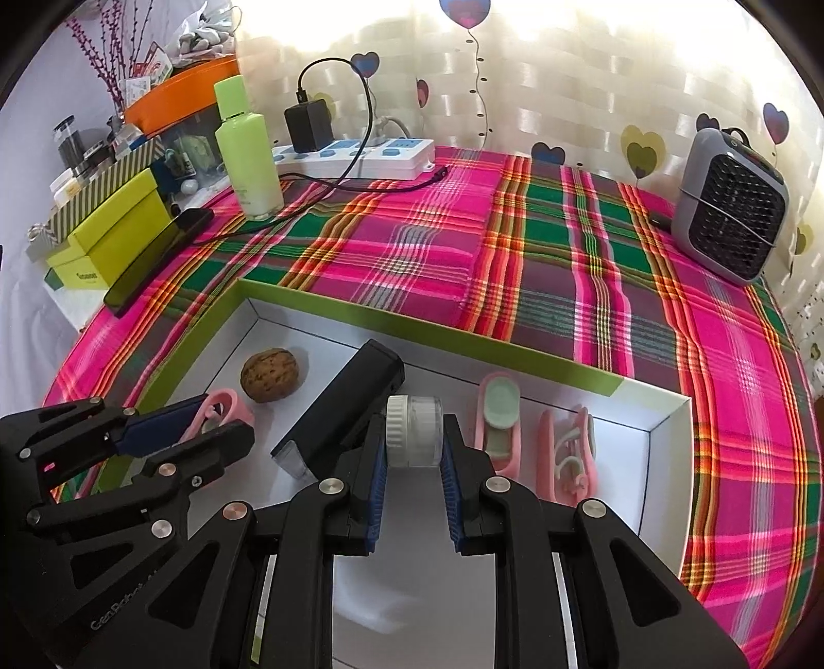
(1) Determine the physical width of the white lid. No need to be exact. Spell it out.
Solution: Two centimetres.
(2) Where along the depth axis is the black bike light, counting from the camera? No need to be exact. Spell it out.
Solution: Twelve centimetres.
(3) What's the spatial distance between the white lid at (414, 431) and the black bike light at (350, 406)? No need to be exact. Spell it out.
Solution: Three centimetres.
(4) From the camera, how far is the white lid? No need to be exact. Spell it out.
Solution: Eleven centimetres.
